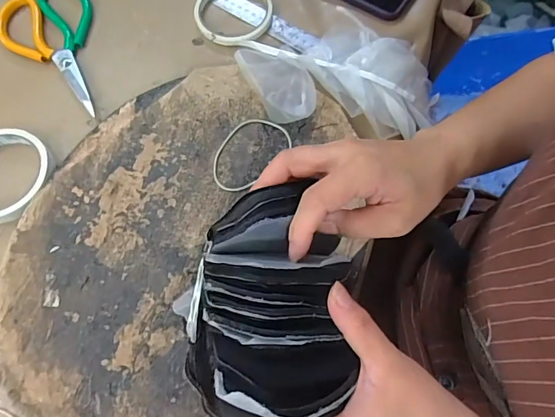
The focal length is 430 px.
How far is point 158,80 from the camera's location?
45.4 centimetres

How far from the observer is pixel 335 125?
41.0 centimetres

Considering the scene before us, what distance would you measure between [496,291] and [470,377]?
11.0cm

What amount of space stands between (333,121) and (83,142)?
0.794 ft

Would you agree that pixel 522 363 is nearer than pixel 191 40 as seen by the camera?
Yes

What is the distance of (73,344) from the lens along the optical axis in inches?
14.38

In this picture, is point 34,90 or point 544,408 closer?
point 544,408

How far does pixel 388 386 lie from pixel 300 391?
0.176 ft

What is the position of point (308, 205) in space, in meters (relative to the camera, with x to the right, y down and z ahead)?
(0.020, -0.003, 0.262)

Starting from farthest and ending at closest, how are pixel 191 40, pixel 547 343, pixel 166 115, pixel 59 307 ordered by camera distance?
pixel 191 40, pixel 166 115, pixel 59 307, pixel 547 343

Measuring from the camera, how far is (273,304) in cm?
25.2

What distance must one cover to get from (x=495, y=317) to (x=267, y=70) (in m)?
0.298

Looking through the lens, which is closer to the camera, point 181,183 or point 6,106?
point 181,183

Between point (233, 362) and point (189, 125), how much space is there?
25.1 centimetres

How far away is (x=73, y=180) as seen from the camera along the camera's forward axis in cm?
40.6

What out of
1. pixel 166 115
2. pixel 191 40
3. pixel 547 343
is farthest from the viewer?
pixel 191 40

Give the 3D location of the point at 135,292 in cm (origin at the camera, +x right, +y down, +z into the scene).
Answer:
(-11.7, 6.8, 37.5)

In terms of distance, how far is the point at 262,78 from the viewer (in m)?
0.418

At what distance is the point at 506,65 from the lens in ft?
3.575

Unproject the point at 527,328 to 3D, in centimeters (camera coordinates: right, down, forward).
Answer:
(15.0, 7.1, 25.5)

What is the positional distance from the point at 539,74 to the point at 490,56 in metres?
0.820

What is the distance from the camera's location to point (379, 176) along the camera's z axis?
26.4 cm

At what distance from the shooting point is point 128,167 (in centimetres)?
40.9
